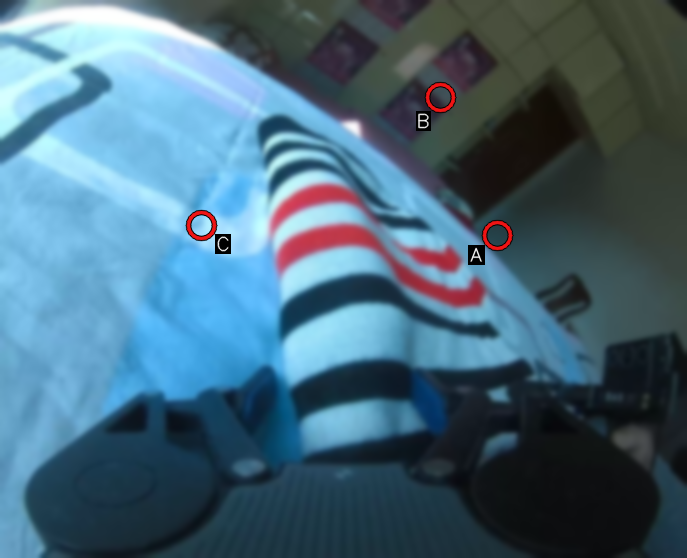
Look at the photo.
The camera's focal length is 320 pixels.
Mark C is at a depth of 0.17m.
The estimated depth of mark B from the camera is 2.33m.
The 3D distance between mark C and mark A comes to 3.91m.
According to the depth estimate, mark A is 3.55m from the camera.
